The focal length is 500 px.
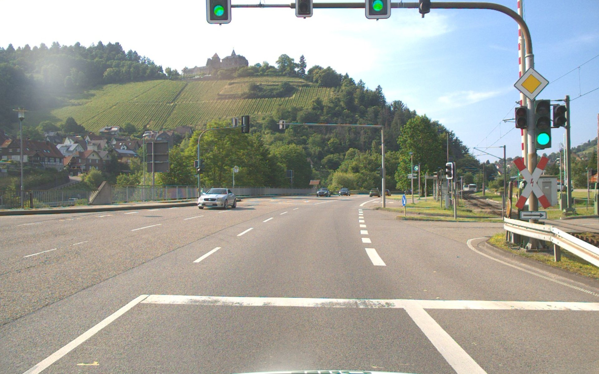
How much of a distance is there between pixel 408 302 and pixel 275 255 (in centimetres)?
494

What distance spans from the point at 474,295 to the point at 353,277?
6.96 feet

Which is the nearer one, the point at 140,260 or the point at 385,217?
the point at 140,260

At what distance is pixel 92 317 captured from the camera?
19.0 feet

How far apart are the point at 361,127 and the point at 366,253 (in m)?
26.7

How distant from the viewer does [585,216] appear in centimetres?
2932

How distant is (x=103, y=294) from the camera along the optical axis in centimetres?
697

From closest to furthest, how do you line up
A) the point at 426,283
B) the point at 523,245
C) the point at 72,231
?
the point at 426,283 < the point at 523,245 < the point at 72,231

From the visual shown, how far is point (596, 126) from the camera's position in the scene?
99.8 ft

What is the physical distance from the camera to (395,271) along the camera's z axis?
9493 mm

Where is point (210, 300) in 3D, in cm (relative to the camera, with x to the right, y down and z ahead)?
(-127, 150, 679)

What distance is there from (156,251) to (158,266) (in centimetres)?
203

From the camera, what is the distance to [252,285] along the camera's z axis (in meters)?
7.84

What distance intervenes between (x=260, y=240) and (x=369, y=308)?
8215 millimetres

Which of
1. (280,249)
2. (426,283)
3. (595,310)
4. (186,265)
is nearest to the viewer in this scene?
(595,310)

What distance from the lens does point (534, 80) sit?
12.5m

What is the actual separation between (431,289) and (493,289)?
1.03 m

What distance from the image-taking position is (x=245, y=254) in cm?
1152

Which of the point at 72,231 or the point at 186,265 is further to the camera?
the point at 72,231

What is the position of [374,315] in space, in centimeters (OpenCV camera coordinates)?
(85, 153, 611)

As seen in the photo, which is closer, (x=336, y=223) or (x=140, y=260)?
(x=140, y=260)

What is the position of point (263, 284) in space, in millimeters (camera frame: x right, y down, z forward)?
(-637, 1502, 7899)

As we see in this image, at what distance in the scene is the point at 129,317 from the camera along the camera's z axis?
19.0 ft
